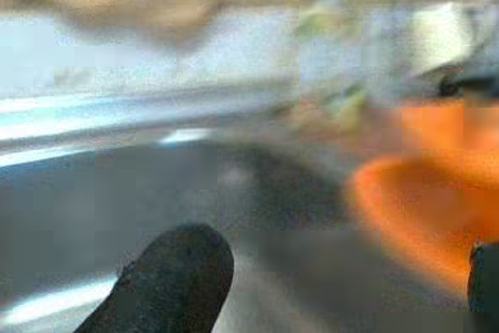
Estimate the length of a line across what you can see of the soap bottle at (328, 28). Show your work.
Actual size ≈ 6.5 cm
Edge pixels: (294, 27), (361, 30)
Size in pixels = √((361 − 294)² + (30 − 27)²) = 67 px
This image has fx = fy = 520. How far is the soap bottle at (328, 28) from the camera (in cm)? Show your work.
Depth = focal length × actual size ÷ size in pixels = 520 × 6.5 ÷ 67 = 50.4 cm
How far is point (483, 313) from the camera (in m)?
0.09
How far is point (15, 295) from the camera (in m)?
0.46
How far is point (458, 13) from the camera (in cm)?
59.1
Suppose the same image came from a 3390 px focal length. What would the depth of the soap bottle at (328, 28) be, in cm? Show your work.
Depth = focal length × actual size ÷ size in pixels = 3390 × 6.5 ÷ 67 = 328.9 cm
